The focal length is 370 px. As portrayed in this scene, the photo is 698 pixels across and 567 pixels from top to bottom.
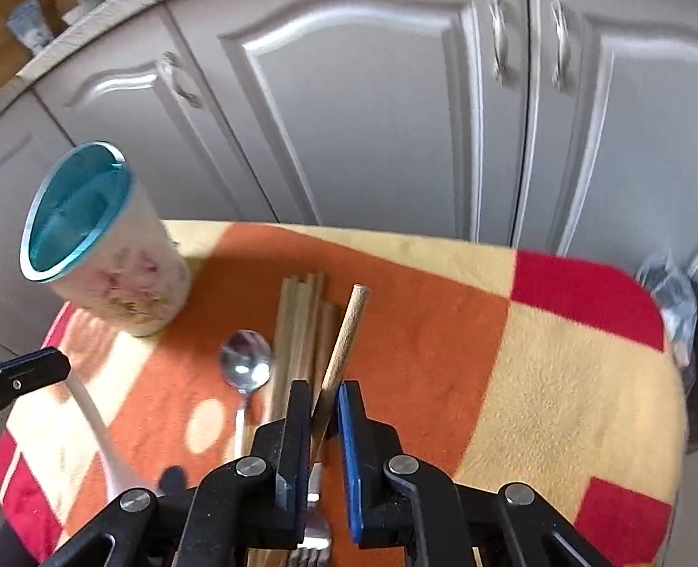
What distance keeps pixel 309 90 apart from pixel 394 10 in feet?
0.553

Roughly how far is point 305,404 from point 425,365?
0.146 metres

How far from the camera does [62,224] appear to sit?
25.7 centimetres

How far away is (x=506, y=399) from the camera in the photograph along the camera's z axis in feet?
0.680

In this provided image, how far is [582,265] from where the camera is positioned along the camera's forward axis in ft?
0.802

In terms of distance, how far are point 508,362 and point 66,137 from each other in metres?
0.921

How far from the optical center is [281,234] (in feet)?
1.070

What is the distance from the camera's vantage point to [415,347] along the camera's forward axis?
0.790 feet

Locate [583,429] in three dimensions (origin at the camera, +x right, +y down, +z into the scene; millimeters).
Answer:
(145, 86, 183)

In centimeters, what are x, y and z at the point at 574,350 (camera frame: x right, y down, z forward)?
(15.0, 4.2, 21.2)

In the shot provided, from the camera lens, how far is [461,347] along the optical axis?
0.233m

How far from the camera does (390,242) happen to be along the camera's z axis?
11.60 inches

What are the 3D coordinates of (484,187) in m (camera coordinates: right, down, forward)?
(0.203, -0.142, 0.519)

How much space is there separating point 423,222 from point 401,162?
0.431ft

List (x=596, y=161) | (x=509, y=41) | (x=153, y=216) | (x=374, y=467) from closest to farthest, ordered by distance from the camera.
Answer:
1. (x=374, y=467)
2. (x=153, y=216)
3. (x=509, y=41)
4. (x=596, y=161)

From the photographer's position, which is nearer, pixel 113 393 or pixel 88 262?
pixel 88 262

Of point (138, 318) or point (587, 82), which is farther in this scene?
point (587, 82)

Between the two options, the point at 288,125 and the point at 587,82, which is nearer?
the point at 587,82

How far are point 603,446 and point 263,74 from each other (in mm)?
541

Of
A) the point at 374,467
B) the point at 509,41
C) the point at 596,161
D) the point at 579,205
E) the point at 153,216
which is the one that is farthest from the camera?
the point at 579,205

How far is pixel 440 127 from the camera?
1.491 feet

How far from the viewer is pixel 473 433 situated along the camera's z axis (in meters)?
0.201

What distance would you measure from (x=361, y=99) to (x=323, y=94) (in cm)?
5.2
